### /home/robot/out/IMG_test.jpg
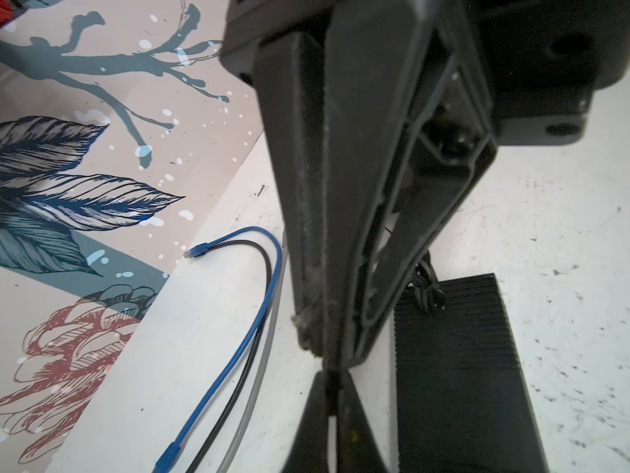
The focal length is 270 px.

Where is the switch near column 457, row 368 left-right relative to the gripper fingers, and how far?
Right by 7.2 cm.
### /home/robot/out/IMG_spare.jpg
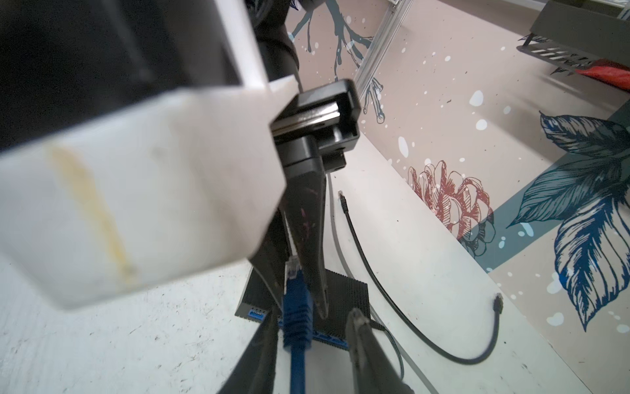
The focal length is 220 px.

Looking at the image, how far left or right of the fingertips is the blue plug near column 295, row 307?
Left by 0.7 cm.
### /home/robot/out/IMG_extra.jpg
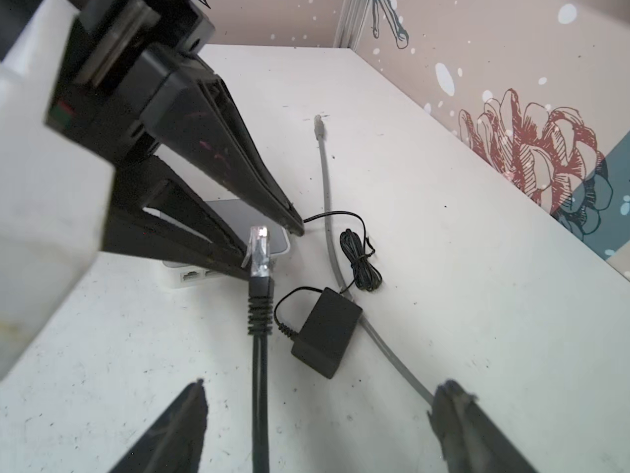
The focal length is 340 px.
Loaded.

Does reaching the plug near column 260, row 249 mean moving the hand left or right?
Left.
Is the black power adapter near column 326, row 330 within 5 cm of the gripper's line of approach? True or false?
False.
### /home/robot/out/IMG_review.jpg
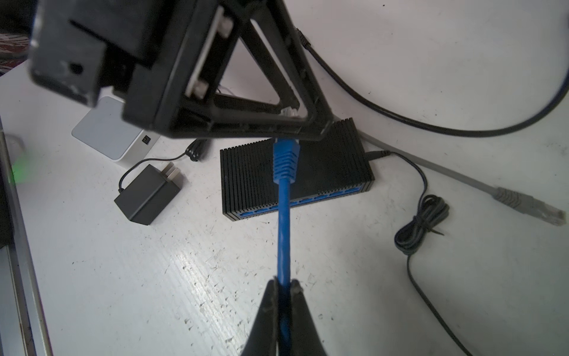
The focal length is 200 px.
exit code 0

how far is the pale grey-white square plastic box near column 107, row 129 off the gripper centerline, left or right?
Left by 21.8 cm.
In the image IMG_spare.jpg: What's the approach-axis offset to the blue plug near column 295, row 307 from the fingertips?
Approx. 0.7 cm.
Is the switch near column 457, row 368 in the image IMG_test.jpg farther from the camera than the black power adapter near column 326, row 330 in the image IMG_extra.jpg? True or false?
False.
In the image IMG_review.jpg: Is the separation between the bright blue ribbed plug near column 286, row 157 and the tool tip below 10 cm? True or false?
True.
